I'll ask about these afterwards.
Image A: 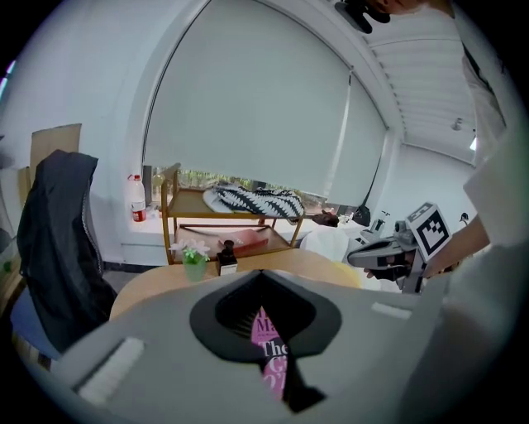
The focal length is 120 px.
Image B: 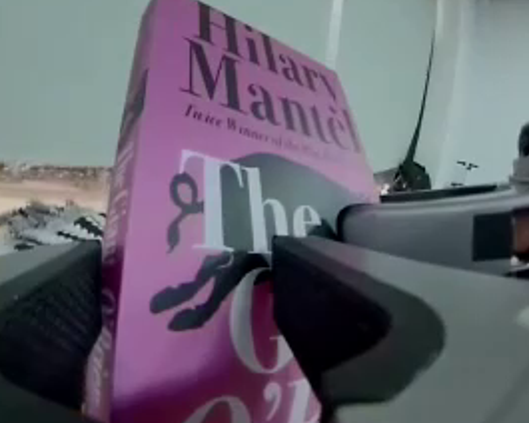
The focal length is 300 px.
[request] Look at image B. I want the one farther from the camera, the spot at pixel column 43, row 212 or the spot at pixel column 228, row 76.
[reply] spot at pixel column 43, row 212
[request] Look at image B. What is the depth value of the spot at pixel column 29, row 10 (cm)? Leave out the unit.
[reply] 46.8
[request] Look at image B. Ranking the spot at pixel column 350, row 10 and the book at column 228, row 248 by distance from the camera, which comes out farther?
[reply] spot at pixel column 350, row 10
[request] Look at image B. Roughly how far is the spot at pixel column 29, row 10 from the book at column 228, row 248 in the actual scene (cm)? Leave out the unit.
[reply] 81.4
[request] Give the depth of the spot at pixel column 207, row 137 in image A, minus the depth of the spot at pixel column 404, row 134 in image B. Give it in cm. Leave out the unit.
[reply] -177.6
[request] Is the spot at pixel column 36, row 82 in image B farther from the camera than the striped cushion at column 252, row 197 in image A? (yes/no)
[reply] yes
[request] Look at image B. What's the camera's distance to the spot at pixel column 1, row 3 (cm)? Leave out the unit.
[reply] 41.2
